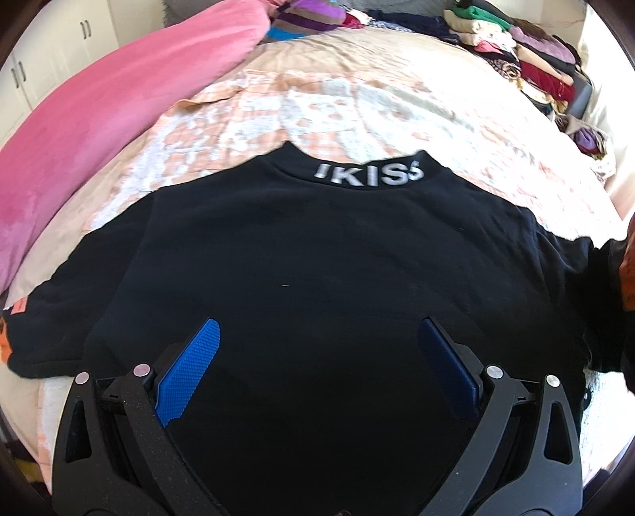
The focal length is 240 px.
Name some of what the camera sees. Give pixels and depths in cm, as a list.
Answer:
- black sweater (302,258): 15.9 cm
- orange-and-white blanket (357,111): 28.4 cm

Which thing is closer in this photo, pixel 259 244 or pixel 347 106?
pixel 259 244

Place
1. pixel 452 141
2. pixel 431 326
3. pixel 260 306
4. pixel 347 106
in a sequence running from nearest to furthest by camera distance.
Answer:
pixel 431 326 < pixel 260 306 < pixel 452 141 < pixel 347 106

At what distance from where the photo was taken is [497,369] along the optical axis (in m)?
0.062

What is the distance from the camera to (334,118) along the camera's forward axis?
0.901 ft

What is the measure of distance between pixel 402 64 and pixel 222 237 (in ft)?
2.069

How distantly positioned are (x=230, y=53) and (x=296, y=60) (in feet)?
0.539

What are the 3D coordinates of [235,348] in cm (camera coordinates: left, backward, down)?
(4.8, -13.1, 5.6)

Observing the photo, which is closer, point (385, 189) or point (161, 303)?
point (161, 303)

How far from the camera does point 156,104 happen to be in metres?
0.317

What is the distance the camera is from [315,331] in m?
0.135

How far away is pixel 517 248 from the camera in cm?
15.8

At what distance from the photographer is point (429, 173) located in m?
0.193

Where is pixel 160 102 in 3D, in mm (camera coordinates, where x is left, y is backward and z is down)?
(292, -323, -282)

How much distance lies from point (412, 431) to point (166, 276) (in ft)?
0.623

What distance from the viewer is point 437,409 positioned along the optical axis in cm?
11.0

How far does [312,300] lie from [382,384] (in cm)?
6.6

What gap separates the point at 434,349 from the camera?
0.090 metres
